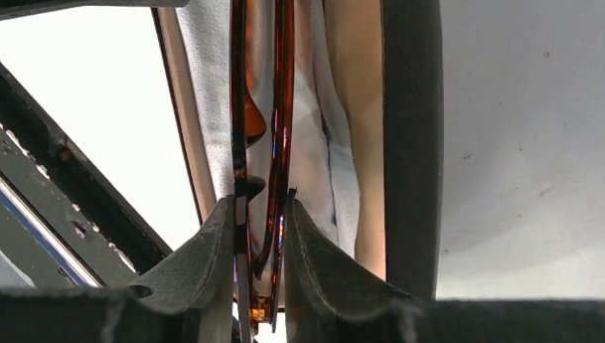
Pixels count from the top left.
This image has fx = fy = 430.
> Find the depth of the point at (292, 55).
Its depth is about 12.6 centimetres.
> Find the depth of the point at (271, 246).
Its depth is about 14.0 centimetres.
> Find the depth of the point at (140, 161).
Its depth is about 22.1 centimetres.
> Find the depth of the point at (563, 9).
Its depth is about 12.5 centimetres.
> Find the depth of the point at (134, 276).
Its depth is about 27.1 centimetres.
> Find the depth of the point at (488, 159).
Its depth is about 15.4 centimetres.
